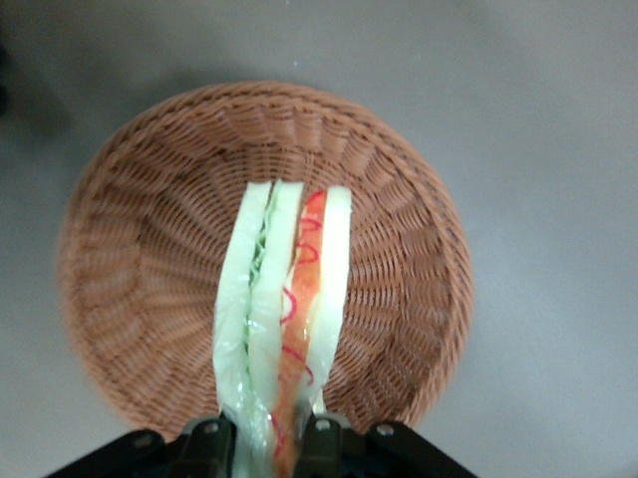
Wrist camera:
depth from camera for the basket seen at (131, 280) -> 31.3 cm
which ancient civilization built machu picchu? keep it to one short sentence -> machu picchu was built by the inca.
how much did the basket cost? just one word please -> unknown
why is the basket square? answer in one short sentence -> the basket isn't square, it's round.
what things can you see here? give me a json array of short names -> ["sandwich", "wicker basket", "gripper", "grey surface"]
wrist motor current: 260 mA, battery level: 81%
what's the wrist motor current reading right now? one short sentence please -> the wrist motor current is 260 mA.
